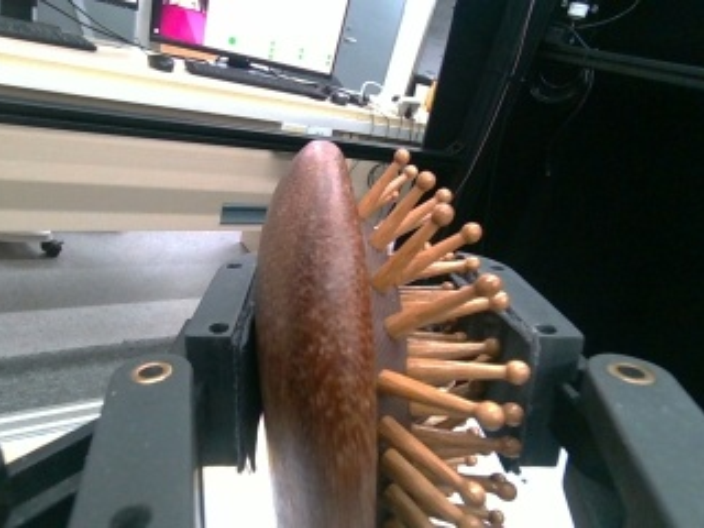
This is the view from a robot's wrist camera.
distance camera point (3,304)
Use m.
1.30 metres
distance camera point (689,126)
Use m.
1.09 metres
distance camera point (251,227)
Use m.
1.46 metres
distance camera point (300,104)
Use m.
1.33 metres
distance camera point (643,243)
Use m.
1.20 metres
